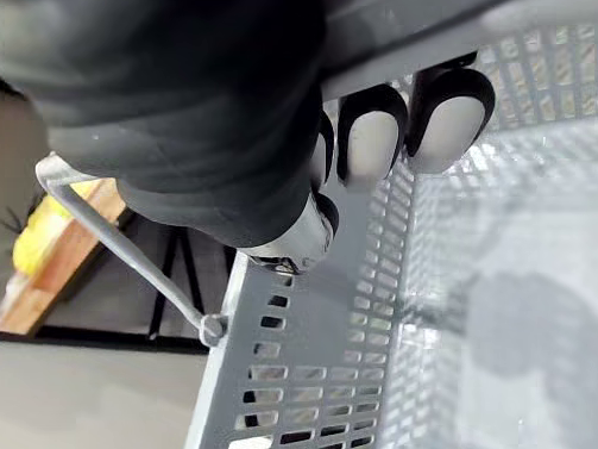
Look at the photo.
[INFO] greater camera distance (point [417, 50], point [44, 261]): Point [44, 261].
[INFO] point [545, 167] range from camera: 10.6 inches.
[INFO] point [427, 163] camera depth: 4.2 inches.
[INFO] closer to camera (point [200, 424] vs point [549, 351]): Point [200, 424].
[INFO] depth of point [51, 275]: 30.1 inches.
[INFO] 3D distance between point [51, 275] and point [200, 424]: 30.0 inches.
